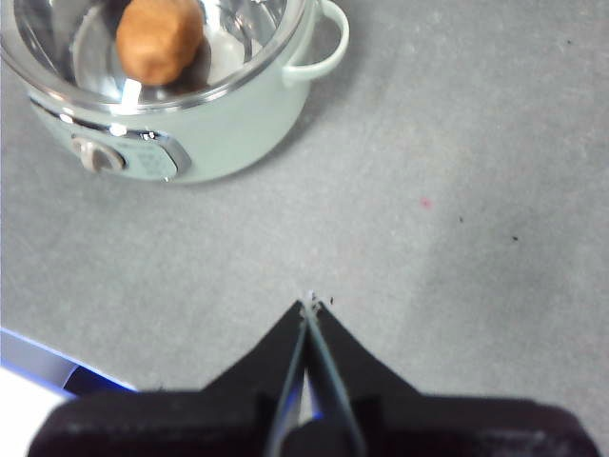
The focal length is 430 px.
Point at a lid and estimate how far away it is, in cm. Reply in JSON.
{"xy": [58, 42], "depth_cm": 38.4}
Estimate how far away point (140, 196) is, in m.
0.414
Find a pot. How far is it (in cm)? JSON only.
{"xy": [200, 128], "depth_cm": 31.2}
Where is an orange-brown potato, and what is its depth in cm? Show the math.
Pixel: (159, 33)
Edges: (116, 42), (201, 42)
Size in the image = 201 - 116 = 85 px
True size ≈ 6.9 cm
Depth = focal length * true size / size in the image = 430 * 6.9 / 85 = 34.9 cm
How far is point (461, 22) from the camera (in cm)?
48.9
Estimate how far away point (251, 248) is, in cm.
40.4
